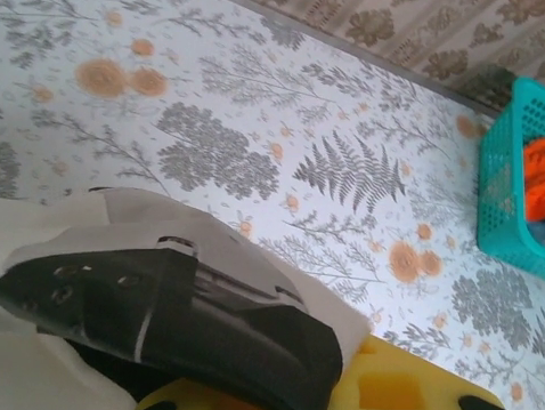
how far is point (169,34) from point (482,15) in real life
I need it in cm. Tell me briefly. Estimated: 39.2 centimeters.
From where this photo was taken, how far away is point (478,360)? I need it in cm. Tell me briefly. 50.7 centimeters.
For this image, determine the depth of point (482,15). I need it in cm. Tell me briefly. Roughly 54.0 centimeters.
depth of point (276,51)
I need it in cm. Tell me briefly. Depth: 51.4 centimeters.
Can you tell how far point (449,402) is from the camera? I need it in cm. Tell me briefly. About 6.0 centimeters from the camera.
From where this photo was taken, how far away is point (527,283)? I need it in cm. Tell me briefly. Somewhere near 59.1 centimeters.
